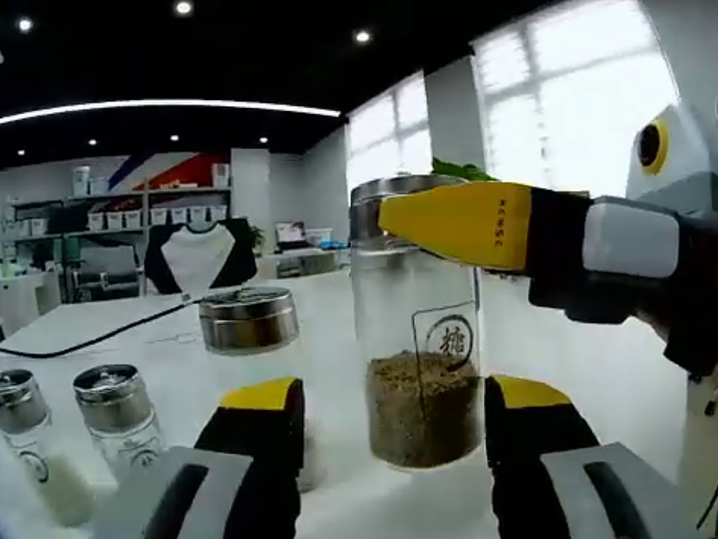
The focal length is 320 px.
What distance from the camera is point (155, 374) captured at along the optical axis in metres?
0.33

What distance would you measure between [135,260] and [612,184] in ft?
17.54

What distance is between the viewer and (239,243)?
1163mm

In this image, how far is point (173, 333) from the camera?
0.51 m

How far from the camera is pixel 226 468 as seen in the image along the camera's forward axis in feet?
0.20

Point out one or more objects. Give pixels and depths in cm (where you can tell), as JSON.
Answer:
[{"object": "white worktop", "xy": [357, 532]}, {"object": "black cable", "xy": [61, 353]}, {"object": "wider steel-lidded jar", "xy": [249, 322], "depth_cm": 14.5}]

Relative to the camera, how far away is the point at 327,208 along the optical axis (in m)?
4.94

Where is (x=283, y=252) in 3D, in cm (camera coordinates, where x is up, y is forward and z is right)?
(16.1, 319.9, -77.6)

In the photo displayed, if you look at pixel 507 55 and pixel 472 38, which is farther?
pixel 472 38

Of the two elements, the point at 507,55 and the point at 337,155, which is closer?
the point at 507,55

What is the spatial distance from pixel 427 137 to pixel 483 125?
29.77 inches

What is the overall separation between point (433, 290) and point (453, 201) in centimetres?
3.3

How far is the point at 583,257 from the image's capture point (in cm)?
7.7

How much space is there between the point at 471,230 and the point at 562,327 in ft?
1.26

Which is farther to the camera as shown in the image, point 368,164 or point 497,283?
point 368,164

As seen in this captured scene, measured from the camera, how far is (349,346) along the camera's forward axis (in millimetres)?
429

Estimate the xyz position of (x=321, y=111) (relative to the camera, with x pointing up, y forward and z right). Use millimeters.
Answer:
(1983, 3697, -526)

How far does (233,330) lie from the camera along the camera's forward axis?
0.472 ft
